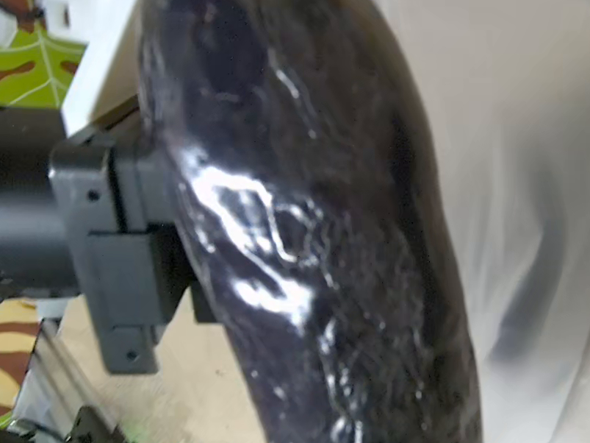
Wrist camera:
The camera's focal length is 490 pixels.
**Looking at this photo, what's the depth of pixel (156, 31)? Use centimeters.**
6.9

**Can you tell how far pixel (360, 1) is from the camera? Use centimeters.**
6.9

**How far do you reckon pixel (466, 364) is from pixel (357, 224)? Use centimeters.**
2.9

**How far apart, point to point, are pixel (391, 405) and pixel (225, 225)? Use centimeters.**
3.2

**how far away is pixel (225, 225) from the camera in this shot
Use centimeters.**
6.6

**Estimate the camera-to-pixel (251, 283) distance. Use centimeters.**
6.7

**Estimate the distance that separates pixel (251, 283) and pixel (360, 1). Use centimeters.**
3.8

